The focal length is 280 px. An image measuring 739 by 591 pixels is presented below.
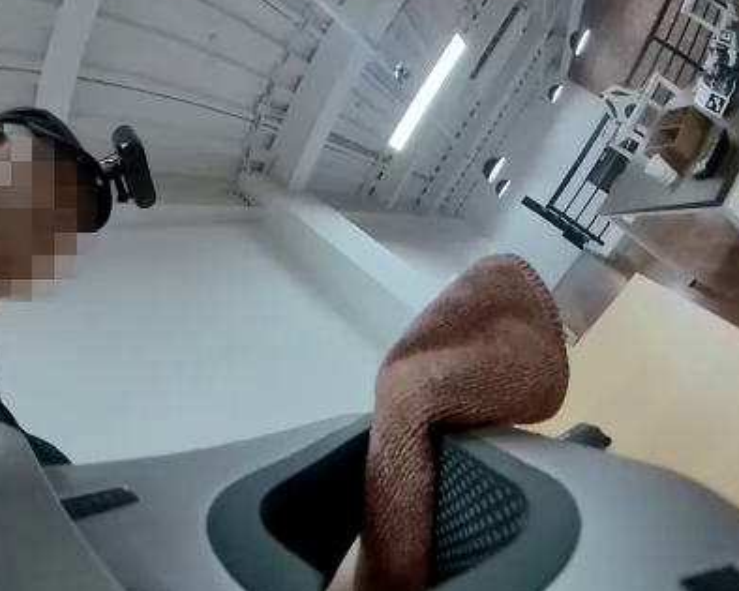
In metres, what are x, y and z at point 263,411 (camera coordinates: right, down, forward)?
(-0.378, 0.412, 0.969)

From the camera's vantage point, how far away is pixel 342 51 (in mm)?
1430

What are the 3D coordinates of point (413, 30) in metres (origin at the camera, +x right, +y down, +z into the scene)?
(0.312, -2.277, 1.824)

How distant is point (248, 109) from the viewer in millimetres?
1563

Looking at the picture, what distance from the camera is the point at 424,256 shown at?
2848 millimetres

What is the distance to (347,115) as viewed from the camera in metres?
2.14

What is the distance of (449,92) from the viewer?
253.1 centimetres

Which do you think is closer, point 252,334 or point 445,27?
point 252,334

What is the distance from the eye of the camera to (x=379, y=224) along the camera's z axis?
2884mm

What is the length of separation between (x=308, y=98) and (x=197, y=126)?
0.73 m

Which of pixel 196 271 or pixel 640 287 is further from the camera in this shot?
pixel 196 271

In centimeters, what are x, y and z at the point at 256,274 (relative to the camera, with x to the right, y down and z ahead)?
(-61.3, -10.4, 150.1)

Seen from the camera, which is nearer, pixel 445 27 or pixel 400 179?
pixel 445 27

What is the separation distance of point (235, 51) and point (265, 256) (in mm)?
1212

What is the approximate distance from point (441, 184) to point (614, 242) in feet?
8.59

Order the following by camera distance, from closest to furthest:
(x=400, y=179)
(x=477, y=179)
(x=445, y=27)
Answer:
1. (x=445, y=27)
2. (x=400, y=179)
3. (x=477, y=179)

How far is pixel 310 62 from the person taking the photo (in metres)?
1.56

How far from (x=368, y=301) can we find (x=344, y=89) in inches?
54.70

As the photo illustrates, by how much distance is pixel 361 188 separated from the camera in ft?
9.94

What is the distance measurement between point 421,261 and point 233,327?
1.89 m

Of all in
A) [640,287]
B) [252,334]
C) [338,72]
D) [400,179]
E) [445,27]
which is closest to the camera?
[640,287]

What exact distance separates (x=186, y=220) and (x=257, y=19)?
121.2 cm

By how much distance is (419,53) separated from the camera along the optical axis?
2.07 meters
